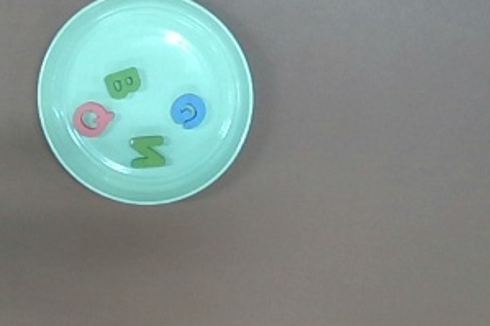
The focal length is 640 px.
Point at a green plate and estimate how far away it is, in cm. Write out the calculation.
Position in the image: (145, 84)
Opposite edges: (38, 97), (253, 97)
Size in the image = 253 - 38 = 215 px
Real size: about 19.7 cm
Depth = focal length * real size / size in the image = 640 * 19.7 / 215 = 58.6 cm
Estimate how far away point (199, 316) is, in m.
0.638
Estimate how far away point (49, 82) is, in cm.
58.6
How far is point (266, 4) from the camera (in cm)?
59.1
